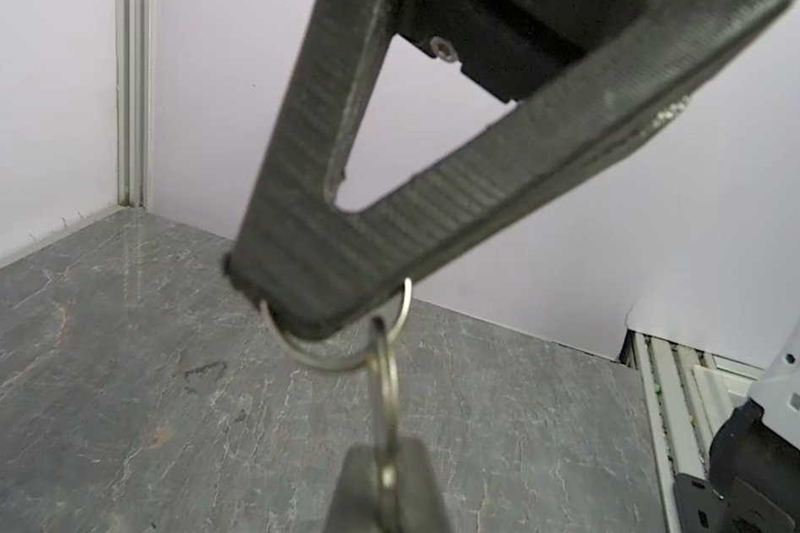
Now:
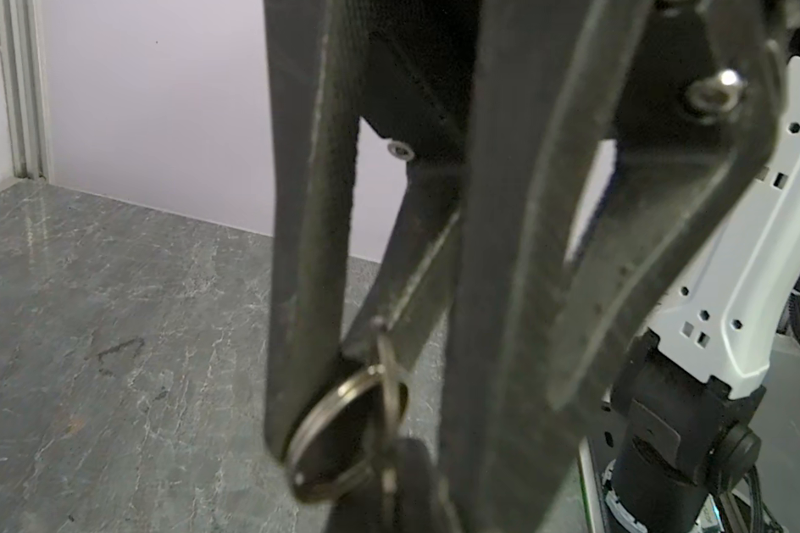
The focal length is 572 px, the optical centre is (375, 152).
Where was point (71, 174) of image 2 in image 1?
[168, 205]
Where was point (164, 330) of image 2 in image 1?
[246, 356]
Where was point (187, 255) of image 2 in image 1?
hidden
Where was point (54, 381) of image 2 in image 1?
[144, 394]
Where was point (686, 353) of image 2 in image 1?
[796, 428]
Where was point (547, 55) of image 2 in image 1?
moved
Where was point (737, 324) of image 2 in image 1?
out of view
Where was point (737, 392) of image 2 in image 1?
out of view
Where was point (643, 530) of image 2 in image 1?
out of view
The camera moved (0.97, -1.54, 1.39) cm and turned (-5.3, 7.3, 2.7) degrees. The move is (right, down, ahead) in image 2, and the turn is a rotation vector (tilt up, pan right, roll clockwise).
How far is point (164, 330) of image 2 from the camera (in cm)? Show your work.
Same point in image 1: (246, 356)
Lens distortion: small, but non-square pixels can throw off triangulation
Estimated depth ≈ 55.2 cm
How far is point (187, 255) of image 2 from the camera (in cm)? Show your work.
Same point in image 1: hidden, so can't triangulate
Estimated depth ≈ 66.4 cm
